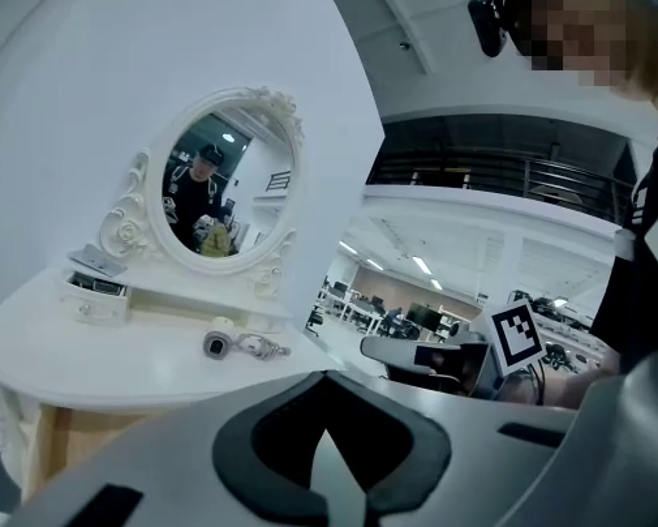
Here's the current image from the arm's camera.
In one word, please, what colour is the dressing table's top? White
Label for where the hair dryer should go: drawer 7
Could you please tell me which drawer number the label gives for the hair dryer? Drawer 7
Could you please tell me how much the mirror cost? Sorry, the photo can't show its price.
Am I right that the hair dryer at [220, 341] is closer to the camera than pixel [382, 176], or not? True or false? True
which one is more distant pixel [299, 363] or pixel [347, 116] Pixel [347, 116]
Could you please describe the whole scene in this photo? A white dressing table with an ornate framed mirror stands against a white wall, with a grey and white object and its coiled cord lying on top. To the right, a person in dark clothing is partly in view near a device bearing a black and white square marker. Behind them is an office area with desks, below an upper level with a dark railing.
